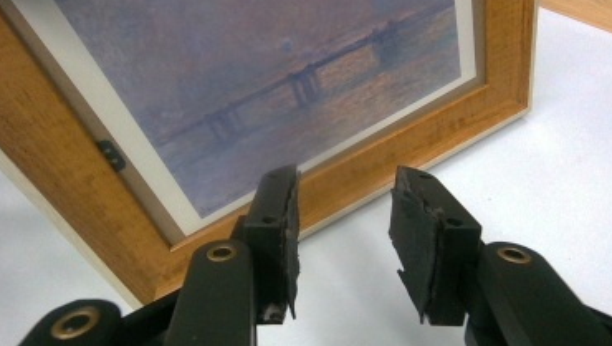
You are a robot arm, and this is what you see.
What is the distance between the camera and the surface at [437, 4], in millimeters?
173
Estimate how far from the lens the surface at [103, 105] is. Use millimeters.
134
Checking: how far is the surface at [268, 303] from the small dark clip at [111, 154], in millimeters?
100
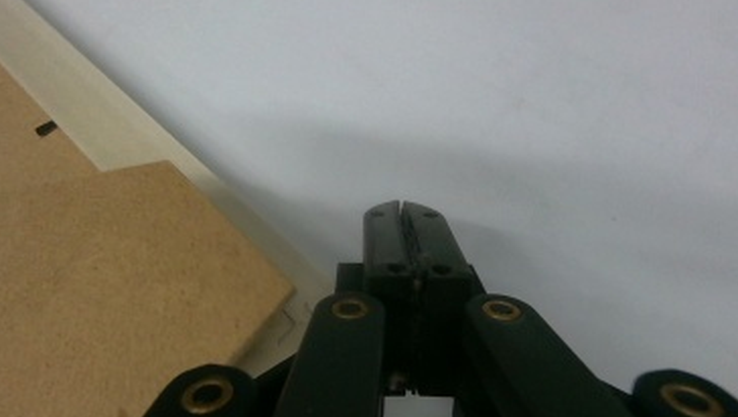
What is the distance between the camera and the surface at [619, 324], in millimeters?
116
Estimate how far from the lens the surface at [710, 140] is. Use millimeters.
136
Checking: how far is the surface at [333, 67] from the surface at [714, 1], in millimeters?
137
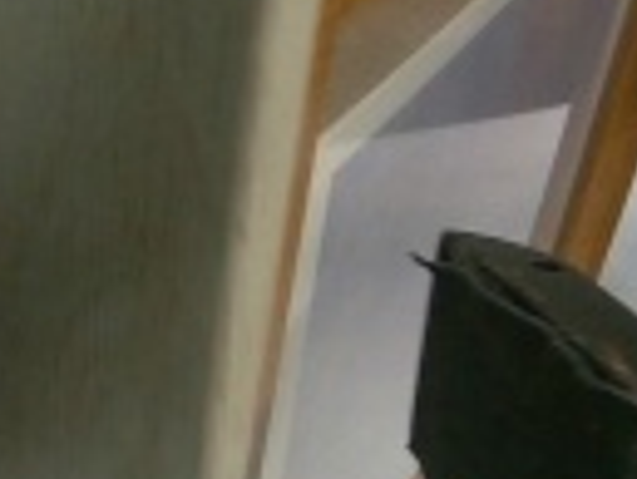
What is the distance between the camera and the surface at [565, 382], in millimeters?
87
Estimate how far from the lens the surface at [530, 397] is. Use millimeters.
91
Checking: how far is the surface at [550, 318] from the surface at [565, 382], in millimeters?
8
